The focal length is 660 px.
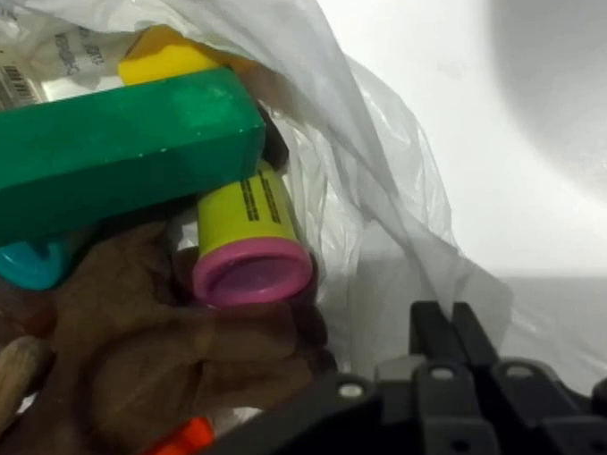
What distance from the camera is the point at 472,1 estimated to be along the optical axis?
29.8 cm

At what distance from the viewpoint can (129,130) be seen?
242mm

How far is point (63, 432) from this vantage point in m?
0.229

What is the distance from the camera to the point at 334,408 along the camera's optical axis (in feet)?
0.369

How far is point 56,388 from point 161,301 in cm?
5.1

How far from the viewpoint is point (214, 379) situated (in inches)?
10.78

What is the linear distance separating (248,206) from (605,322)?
19.4 cm

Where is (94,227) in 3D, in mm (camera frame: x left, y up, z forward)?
(90, 0, 287)

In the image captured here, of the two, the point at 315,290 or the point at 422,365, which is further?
the point at 315,290

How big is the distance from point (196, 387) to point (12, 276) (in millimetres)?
91

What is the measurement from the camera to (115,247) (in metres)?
0.286

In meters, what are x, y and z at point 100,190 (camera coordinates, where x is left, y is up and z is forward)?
(0.074, 0.013, 0.242)

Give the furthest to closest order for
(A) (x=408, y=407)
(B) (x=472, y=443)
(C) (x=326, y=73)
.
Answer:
(C) (x=326, y=73) → (A) (x=408, y=407) → (B) (x=472, y=443)

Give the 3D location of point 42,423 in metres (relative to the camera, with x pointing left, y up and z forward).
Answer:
(0.092, -0.069, 0.232)

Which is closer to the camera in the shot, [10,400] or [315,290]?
[10,400]

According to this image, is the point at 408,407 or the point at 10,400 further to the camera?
the point at 10,400

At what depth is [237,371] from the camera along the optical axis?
0.913 feet

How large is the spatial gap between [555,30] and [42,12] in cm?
22.0

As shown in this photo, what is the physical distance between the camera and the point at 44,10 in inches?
10.46

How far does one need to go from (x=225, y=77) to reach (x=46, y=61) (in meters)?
0.095

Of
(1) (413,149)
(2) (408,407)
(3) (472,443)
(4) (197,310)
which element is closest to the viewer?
(3) (472,443)

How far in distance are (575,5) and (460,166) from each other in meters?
0.086

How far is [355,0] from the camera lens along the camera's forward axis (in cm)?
30.2
